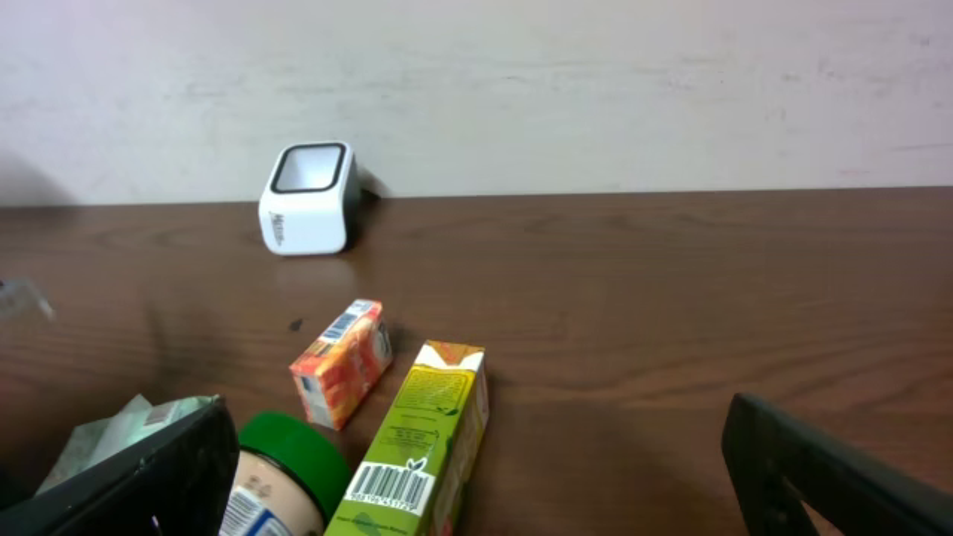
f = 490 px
- gripper tip distance to the green packet at pixel column 411, row 477 (centimetres): 12.8
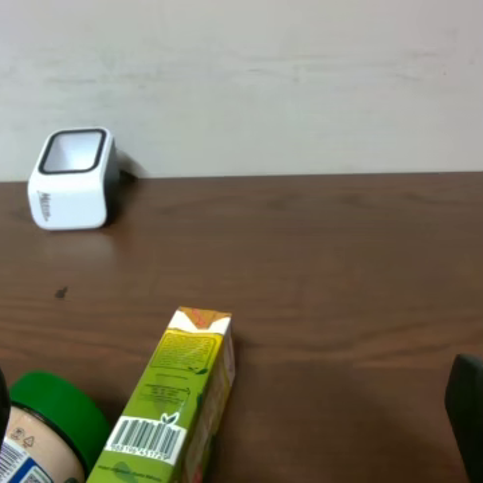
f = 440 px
- gripper tip distance to the green packet at pixel column 165, row 428 (centimetres): 12.9
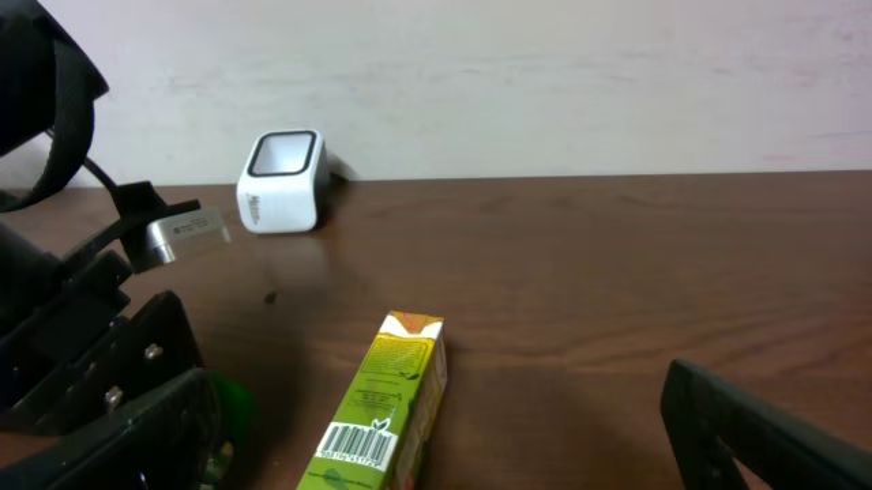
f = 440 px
- gripper tip distance to the green packet at pixel column 376, row 434 (centimetres): 12.9
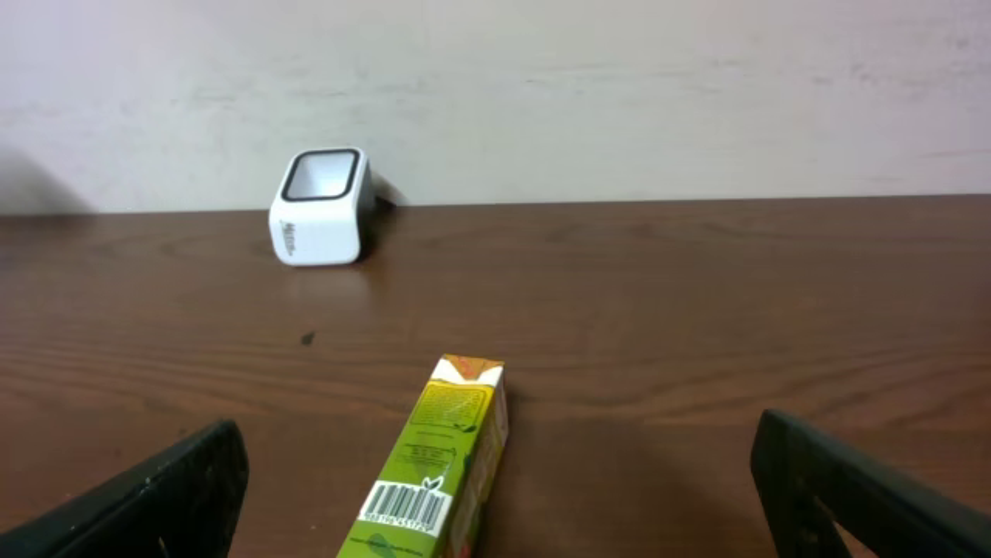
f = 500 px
- gripper tip distance to the green packet at pixel column 418, row 520 (centimetres): 12.4
